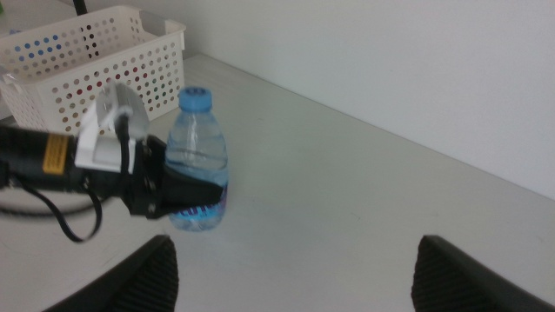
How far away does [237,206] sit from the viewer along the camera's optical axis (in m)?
0.540

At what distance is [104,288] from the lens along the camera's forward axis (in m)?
0.084

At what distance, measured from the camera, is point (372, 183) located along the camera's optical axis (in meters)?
0.590

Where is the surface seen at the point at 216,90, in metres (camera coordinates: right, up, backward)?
(-0.125, 0.133, -0.801)

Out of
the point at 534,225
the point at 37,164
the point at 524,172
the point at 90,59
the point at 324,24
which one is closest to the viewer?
the point at 37,164

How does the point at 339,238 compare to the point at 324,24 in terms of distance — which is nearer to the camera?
the point at 339,238

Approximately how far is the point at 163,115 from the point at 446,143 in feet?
1.609

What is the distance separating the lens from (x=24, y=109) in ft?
1.842

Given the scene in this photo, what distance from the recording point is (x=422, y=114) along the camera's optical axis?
2.105ft

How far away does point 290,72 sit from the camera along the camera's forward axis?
76.7 cm

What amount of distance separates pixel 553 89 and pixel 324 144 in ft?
1.055

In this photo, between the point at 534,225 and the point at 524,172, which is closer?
the point at 534,225

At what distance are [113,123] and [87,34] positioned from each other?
0.480 m

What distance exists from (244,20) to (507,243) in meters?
0.585

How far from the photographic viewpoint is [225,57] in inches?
34.10

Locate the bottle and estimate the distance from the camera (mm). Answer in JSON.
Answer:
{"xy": [198, 149], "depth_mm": 417}

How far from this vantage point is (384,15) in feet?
1.954

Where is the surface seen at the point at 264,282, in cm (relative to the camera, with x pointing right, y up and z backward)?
(-1.5, -14.4, -44.6)
